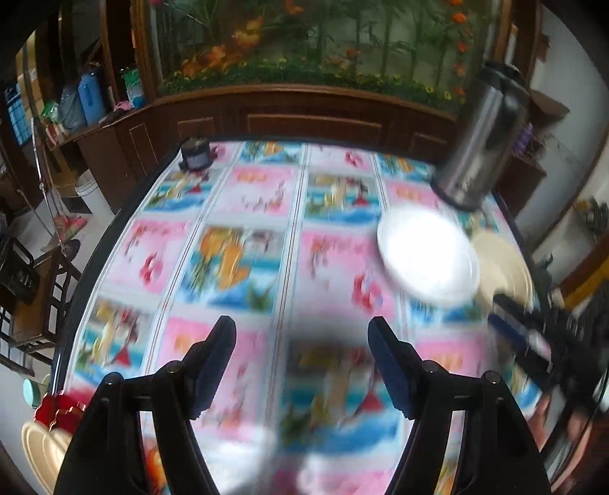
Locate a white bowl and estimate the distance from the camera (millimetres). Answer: 426,257, 293mm
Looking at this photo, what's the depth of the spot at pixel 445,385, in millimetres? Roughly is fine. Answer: 61mm.
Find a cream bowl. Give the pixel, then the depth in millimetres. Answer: 502,263, 283mm
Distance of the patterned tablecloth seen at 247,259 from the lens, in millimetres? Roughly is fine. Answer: 288mm.
